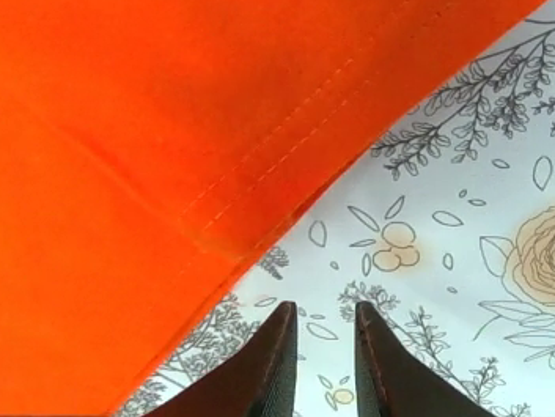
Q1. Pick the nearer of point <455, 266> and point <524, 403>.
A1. point <455, 266>

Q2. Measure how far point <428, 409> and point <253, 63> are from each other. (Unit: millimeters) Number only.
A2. 90

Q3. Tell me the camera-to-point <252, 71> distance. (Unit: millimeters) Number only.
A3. 143

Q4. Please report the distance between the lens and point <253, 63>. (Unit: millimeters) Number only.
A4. 142

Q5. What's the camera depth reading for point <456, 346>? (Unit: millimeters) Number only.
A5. 195

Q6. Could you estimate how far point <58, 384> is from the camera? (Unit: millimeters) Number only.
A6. 210

